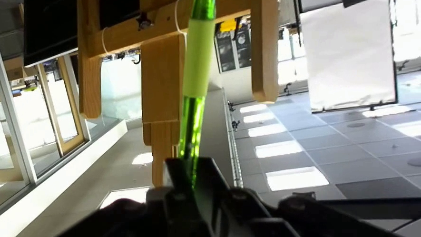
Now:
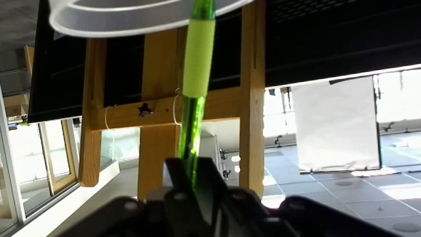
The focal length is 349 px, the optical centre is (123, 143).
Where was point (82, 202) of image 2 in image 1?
[92, 161]
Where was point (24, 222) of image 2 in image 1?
[36, 182]
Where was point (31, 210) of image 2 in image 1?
[42, 171]
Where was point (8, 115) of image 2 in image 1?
[10, 79]
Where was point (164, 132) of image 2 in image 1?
[166, 45]
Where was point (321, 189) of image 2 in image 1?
[333, 132]
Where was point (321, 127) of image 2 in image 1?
[334, 63]
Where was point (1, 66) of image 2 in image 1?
out of view
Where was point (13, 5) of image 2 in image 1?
out of view
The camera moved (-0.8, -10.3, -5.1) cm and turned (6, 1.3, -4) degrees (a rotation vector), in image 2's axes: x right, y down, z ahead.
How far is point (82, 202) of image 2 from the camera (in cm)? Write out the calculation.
Same point in image 1: (92, 161)
Lens distortion: small
With the camera's turn undone = (92, 161) rotated by (-6, -1.3, 4) degrees = (81, 196)
Shift in y = 196 − 202 = -6 px, too small to triangulate
Depth by eye ≈ 537.6 cm
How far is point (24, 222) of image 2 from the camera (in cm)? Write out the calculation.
Same point in image 1: (36, 182)
Lens distortion: small
With the camera's turn undone = (36, 182) rotated by (-6, -1.3, 4) degrees = (22, 213)
Shift in y = 213 − 222 = -9 px, too small to triangulate
Depth by eye ≈ 407.8 cm
